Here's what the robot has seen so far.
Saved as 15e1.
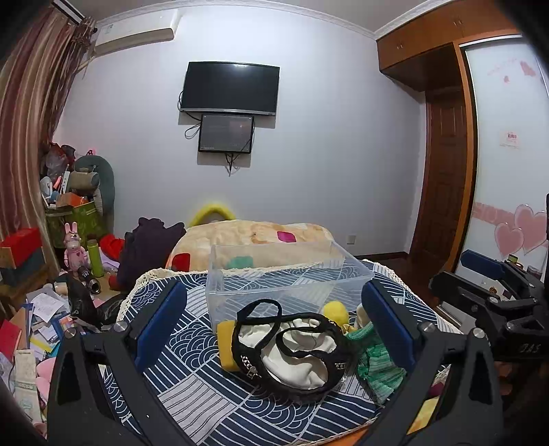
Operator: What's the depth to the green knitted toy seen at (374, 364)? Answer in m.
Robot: 0.17 meters
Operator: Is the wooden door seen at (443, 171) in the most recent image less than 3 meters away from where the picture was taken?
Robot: yes
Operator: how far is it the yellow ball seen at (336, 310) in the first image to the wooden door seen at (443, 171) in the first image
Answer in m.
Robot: 2.22 meters
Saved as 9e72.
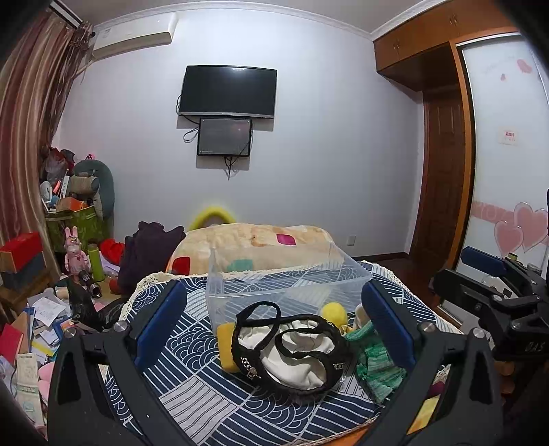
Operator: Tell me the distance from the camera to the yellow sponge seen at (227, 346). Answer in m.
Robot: 0.21 meters
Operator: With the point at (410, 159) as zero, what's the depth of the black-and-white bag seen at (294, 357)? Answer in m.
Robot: -1.74 meters
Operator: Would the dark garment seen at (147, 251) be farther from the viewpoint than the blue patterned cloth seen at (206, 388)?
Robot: yes
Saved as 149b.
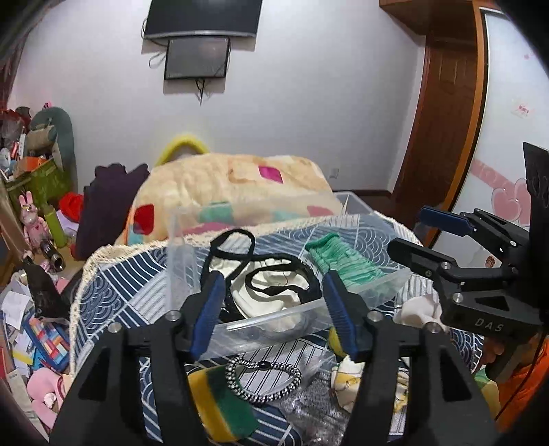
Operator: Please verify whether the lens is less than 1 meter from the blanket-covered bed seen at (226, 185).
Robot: yes
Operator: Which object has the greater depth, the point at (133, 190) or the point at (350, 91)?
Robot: the point at (350, 91)
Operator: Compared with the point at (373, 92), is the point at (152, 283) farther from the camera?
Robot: no
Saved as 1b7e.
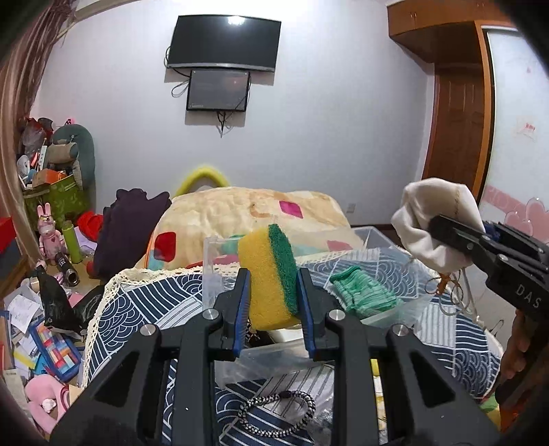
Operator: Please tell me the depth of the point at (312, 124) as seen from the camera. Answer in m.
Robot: 1.45 meters
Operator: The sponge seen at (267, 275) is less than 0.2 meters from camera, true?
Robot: yes
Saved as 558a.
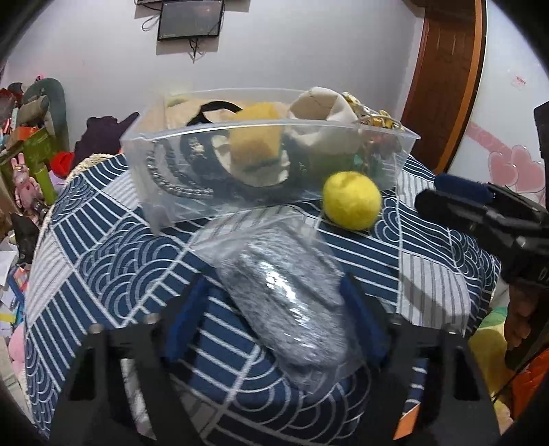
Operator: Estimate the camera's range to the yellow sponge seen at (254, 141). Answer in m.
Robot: 0.12 meters
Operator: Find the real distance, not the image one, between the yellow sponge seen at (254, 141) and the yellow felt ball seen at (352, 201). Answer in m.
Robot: 0.08 meters
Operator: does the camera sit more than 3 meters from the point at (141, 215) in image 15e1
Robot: no
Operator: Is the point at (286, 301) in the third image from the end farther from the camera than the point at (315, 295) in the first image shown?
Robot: no
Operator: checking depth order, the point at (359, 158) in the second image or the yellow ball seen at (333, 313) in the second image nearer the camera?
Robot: the yellow ball seen at (333, 313) in the second image
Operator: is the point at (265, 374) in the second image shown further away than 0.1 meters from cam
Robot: yes
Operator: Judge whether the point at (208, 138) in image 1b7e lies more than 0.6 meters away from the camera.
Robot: yes
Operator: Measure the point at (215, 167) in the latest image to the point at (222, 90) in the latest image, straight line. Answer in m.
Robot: 0.16 meters
